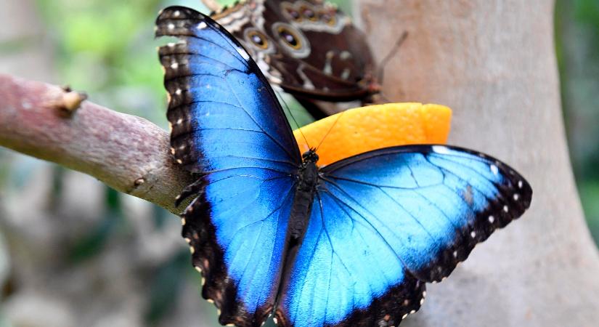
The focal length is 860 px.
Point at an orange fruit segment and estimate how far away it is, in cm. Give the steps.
Location: (375, 130)
Edge pixels: (298, 142), (450, 118)
Span in pixels = sqrt((450 - 298)**2 + (142 - 118)**2) = 154 px
Real span ~ 5.2 cm
Depth = focal length * real span / span in pixels = 860 * 5.2 / 154 = 29.0 cm
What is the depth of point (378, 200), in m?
0.30
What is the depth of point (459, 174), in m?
0.29
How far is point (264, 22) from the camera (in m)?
0.33
